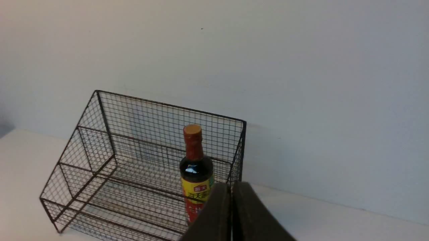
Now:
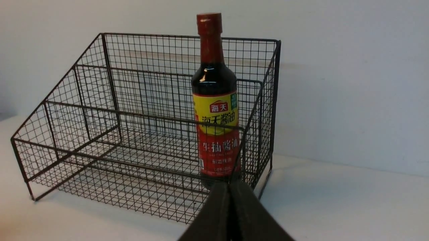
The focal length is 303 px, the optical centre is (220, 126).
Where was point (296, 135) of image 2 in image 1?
[260, 169]
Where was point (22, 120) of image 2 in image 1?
[21, 136]
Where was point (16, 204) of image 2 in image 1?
[42, 235]
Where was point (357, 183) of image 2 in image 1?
[302, 211]
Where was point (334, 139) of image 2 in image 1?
[288, 176]
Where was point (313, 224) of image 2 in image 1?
out of view
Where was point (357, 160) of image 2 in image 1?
[305, 190]
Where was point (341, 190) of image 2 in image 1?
[290, 218]
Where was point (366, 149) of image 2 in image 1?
[311, 184]
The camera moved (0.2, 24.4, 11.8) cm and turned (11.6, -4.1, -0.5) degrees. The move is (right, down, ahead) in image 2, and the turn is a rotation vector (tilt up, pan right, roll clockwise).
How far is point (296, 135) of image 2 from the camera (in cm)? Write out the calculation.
Match in image 1: (260, 169)
Lens distortion: small
Without the rotation = (260, 169) rotated by (-11.6, 4.1, 0.5) degrees = (284, 236)
Shift in y = 236 - 135 = 101 px
Pixels from centre = 236 - 126 = 110 px
Depth = (focal length * move down - pixels from centre * move ahead) / shift = (303 * 24.4 - 110 * 11.8) / 101 = (7393.2 - 1298) / 101 = 6095.2 / 101 = 60.3 cm
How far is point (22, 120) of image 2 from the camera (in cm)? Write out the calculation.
Match in image 1: (21, 136)
Lens distortion: small
Without the rotation = (21, 136) rotated by (-11.6, 4.1, 0.5) degrees = (46, 195)
Shift in y = 195 - 120 = 75 px
Pixels from centre = 195 - 126 = 69 px
Depth = (focal length * move down - pixels from centre * move ahead) / shift = (303 * 24.4 - 69 * 11.8) / 75 = (7393.2 - 814.2) / 75 = 6579 / 75 = 87.7 cm
